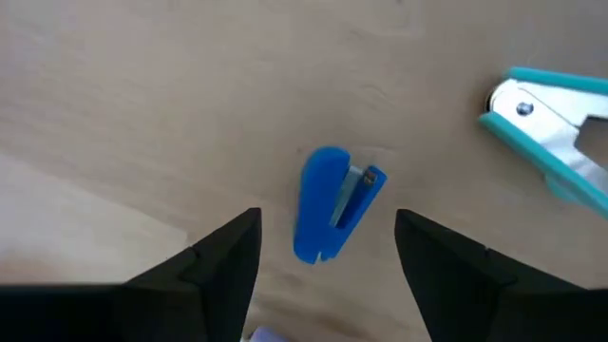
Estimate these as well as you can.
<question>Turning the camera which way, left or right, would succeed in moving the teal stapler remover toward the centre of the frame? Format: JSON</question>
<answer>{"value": "right"}</answer>
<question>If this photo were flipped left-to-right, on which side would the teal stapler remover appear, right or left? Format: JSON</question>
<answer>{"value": "left"}</answer>
